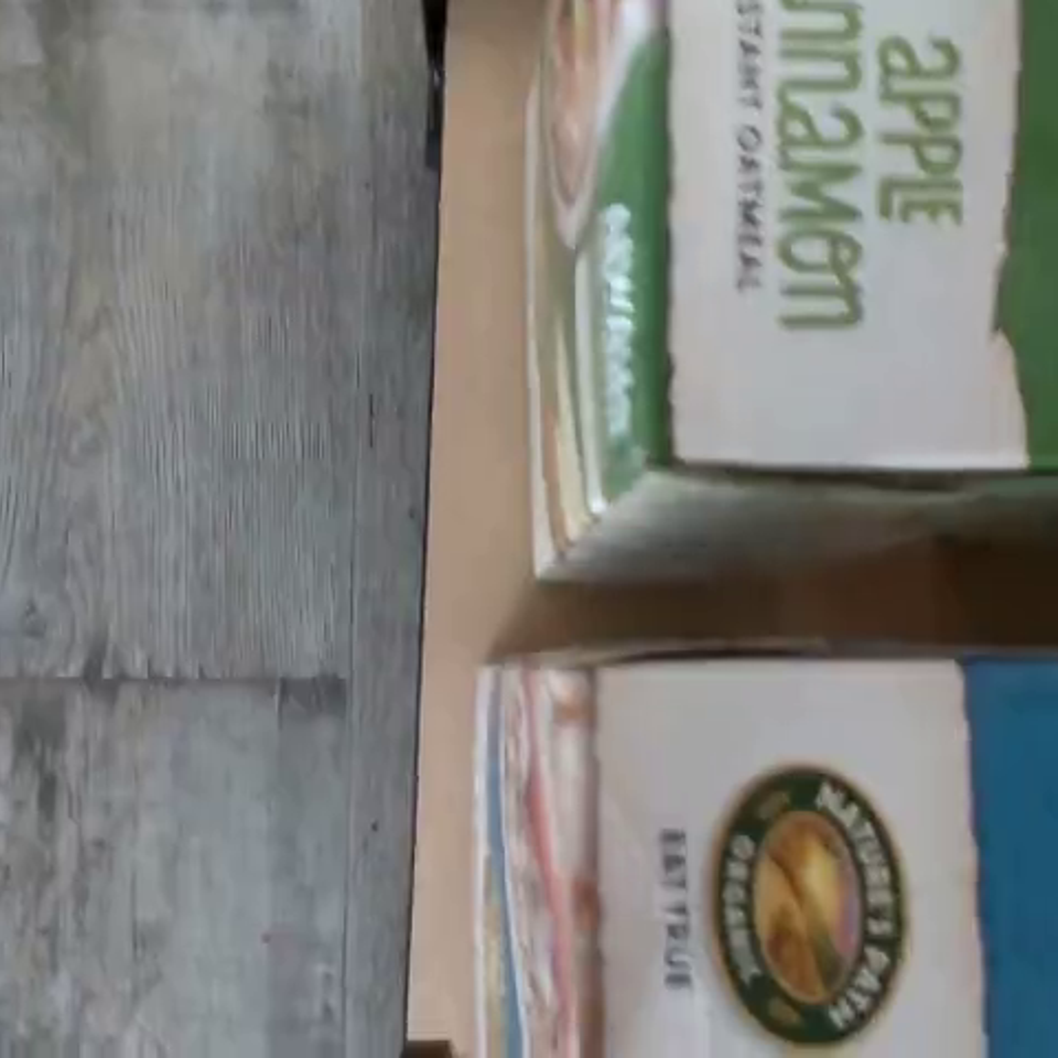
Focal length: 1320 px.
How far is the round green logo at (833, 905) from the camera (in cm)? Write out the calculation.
Physical span ~ 2.1 cm
Opposite edges: (715, 905), (904, 905)
Apparent span = 904 - 715 = 189 px
Depth = focal length * physical span / apparent span = 1320 * 2.1 / 189 = 14.7 cm
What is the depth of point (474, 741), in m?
0.34
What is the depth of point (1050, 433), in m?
0.15
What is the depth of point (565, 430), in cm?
23.0
